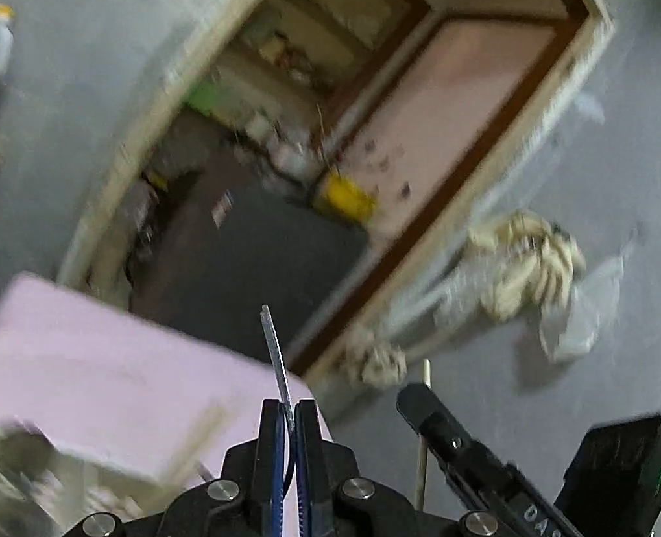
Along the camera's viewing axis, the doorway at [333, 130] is 1987 mm out.
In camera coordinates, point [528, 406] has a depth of 763 mm.
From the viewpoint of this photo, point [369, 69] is 1909 mm away.
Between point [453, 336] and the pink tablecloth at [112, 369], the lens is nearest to the pink tablecloth at [112, 369].
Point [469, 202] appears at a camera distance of 973 mm.
